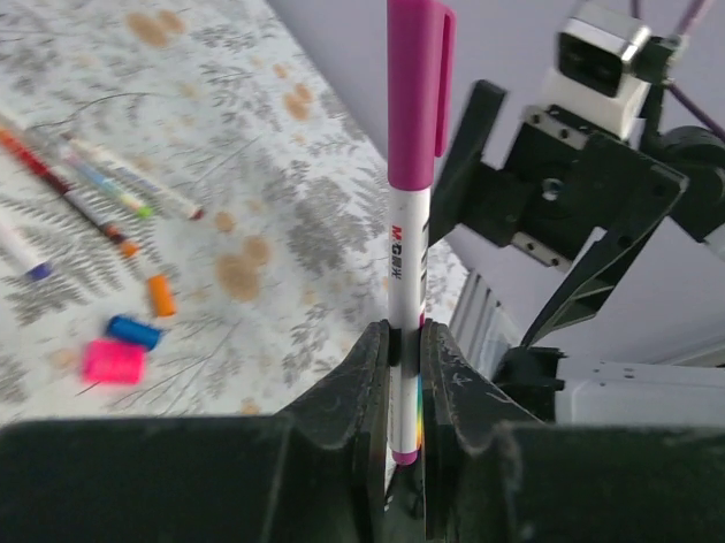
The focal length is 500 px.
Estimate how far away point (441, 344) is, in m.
0.118
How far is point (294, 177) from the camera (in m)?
0.556
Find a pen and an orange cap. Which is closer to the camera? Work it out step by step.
Pen: at (420, 16), depth ≈ 9.6 cm
Orange cap: at (162, 298), depth ≈ 36.1 cm
Comparison: 9.6 < 36.1
Closer to the camera: pen
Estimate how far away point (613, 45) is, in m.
0.254
